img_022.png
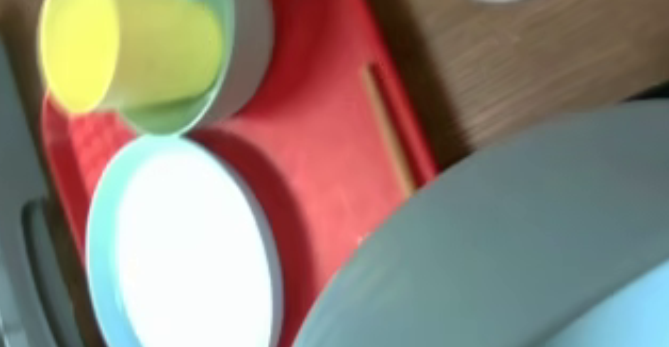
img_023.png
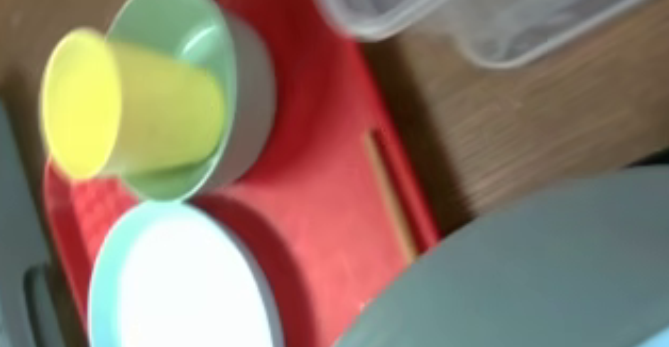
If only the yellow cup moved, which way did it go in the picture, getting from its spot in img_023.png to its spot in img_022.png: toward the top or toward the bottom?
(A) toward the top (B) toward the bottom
A
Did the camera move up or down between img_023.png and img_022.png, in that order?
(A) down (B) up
A
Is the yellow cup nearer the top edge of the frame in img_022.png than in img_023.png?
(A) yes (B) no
A
